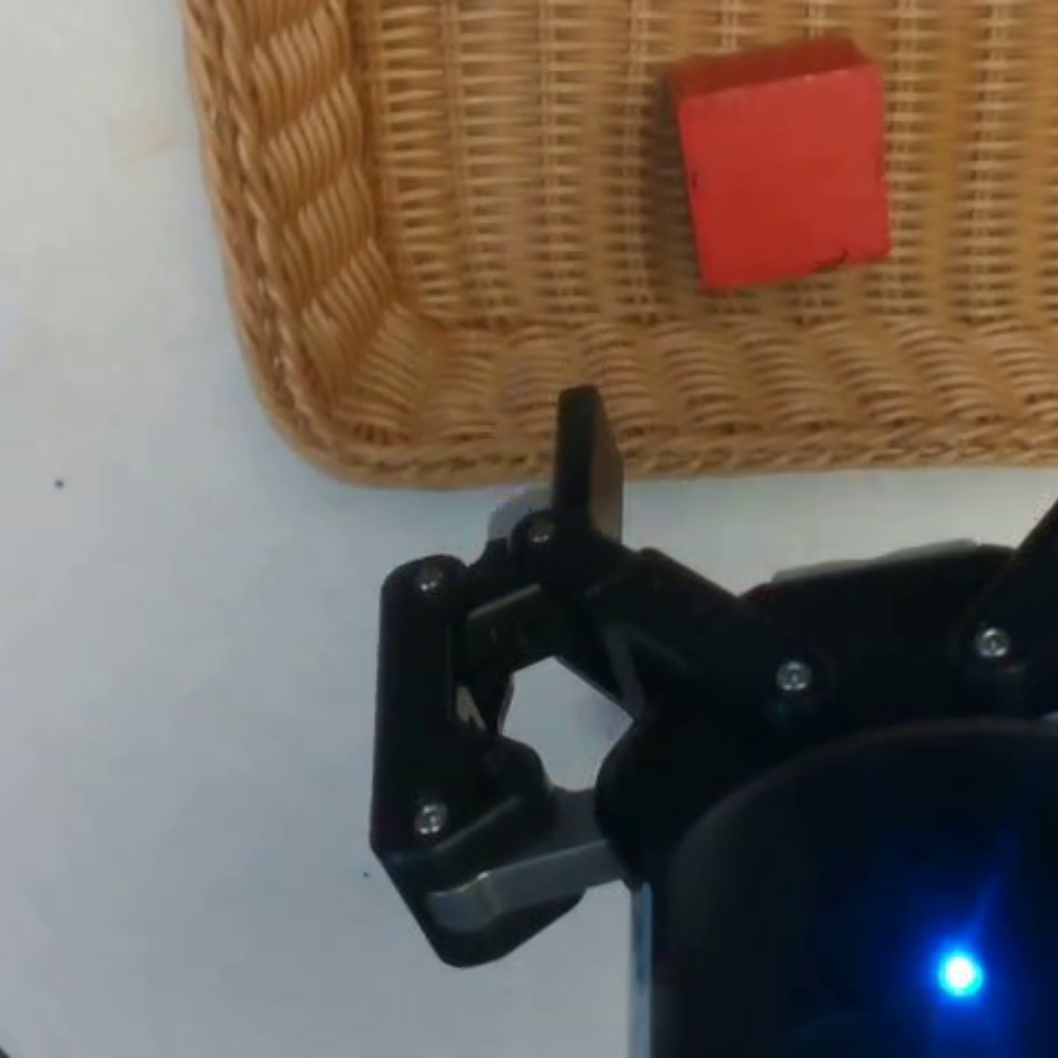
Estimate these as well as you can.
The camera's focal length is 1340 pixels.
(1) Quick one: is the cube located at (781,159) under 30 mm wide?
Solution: No.
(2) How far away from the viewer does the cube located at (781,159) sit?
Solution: Roughly 337 mm.
